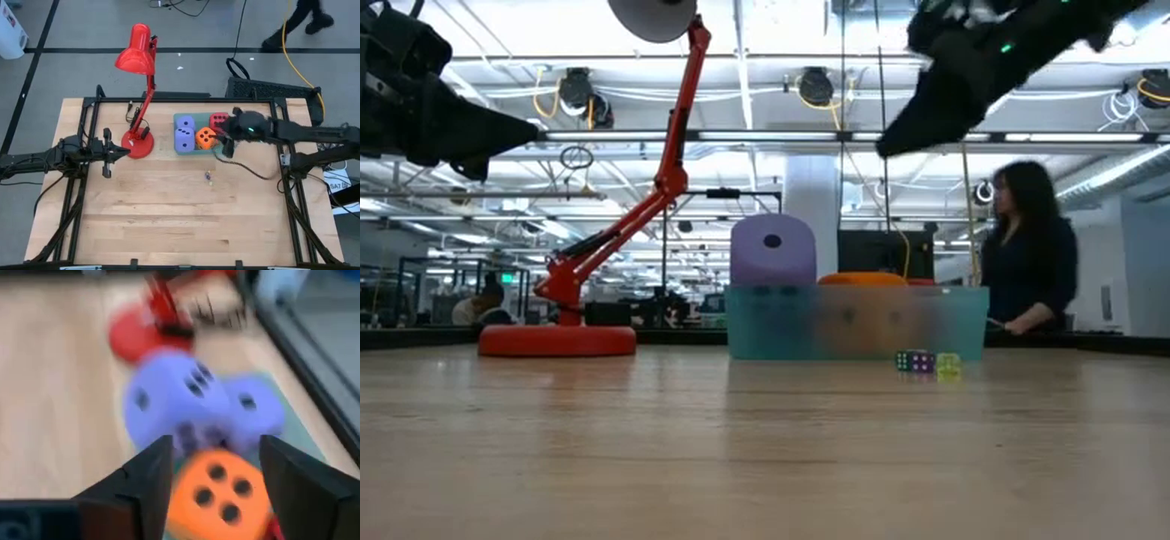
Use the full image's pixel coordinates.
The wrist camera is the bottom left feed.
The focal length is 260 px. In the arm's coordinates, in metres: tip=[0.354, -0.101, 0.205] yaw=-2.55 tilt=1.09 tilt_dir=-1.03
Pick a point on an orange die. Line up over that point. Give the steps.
Orange die: at (218, 488)
Going straight down, the gripper lands at: (188, 527)
Offset right in the picture: about 0.024 m
Offset up in the picture: about 0.030 m
Picture right, in the arm's axes = (cos(yaw), sin(yaw)) = (cos(-2.55), sin(-2.55)) = (-0.830, -0.558)
Picture up, in the arm's axes = (-sin(yaw), cos(yaw)) = (0.558, -0.830)
Move = offset right * picture right + offset up * picture up = 0.024 * (-0.830, -0.558) + 0.030 * (0.558, -0.830) = (-0.003, -0.038) m
Target = tip + move = (0.354, -0.101) + (-0.003, -0.038) = (0.351, -0.139) m
Distance to move = sqrt((-0.003)^2 + (-0.038)^2) = 0.038 m
Lined up before the move (within 0.02 m)? 0.038 >= 0.02, so no
